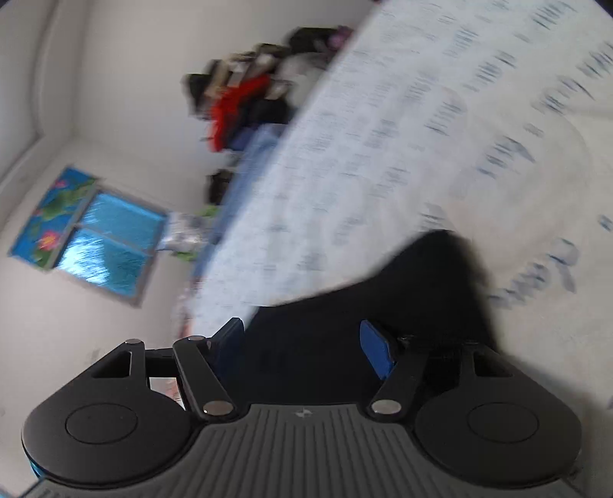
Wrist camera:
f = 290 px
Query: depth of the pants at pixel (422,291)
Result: 13.1 cm
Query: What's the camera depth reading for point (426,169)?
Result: 16.4 cm
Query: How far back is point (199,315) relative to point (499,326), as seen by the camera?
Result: 79.9 cm
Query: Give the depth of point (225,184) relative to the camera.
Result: 286.6 cm
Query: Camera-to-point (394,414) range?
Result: 5.3 cm
